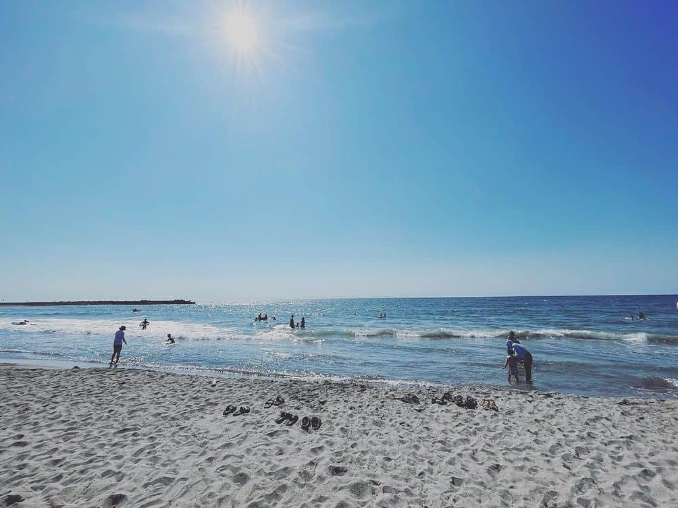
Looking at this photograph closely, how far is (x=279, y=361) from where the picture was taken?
1705 centimetres

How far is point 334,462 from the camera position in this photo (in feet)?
17.1

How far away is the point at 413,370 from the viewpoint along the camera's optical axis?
14.9 metres

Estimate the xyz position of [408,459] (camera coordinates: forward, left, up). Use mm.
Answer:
(5391, -1113, -3322)

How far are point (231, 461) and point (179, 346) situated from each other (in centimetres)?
1942

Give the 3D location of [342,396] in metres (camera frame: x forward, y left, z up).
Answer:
(9.41, -0.08, -4.03)

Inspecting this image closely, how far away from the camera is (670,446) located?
6.10 m

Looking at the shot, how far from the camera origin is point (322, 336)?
2855 centimetres

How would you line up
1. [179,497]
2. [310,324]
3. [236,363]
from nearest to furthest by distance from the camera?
[179,497] → [236,363] → [310,324]

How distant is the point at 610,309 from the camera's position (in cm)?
6228

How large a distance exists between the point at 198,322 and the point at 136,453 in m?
46.1

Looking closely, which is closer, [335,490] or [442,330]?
[335,490]

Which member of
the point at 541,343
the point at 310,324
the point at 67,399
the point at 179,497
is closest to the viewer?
the point at 179,497

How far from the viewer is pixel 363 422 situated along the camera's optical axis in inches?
282

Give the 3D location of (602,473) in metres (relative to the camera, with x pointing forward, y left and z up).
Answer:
(5.03, -3.89, -3.27)

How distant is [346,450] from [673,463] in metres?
5.19

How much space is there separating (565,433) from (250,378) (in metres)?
9.92

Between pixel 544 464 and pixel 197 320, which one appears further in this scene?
pixel 197 320

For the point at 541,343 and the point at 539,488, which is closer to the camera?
the point at 539,488

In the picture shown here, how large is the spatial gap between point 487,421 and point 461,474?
2749mm

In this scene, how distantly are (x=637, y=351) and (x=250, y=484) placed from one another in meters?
24.4

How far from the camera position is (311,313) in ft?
258

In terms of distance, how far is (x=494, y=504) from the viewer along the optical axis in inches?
166
